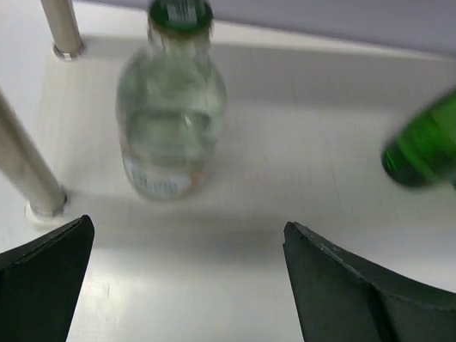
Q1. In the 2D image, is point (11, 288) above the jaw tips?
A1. no

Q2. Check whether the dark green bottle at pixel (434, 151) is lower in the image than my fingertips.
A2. no

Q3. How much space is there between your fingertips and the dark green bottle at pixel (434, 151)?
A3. 9.2 in

